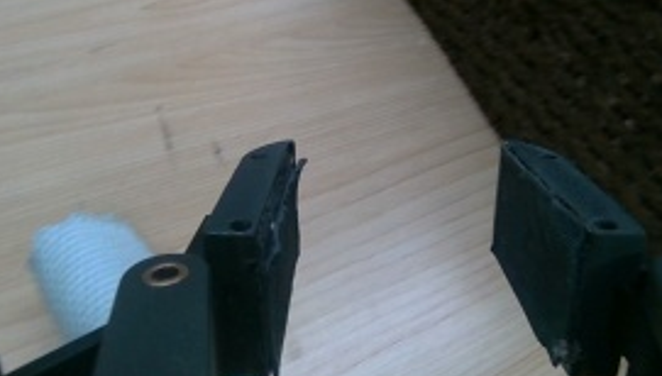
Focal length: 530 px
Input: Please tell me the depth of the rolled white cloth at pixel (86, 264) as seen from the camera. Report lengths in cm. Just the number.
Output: 18.7
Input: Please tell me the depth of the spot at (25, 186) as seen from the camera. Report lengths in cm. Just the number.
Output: 23.7
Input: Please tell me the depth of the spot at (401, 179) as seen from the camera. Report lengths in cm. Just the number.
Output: 25.0
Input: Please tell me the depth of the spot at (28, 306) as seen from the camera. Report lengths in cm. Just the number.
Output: 20.8
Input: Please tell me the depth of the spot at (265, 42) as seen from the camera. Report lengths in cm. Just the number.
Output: 29.7
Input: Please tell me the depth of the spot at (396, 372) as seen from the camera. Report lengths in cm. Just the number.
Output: 20.2
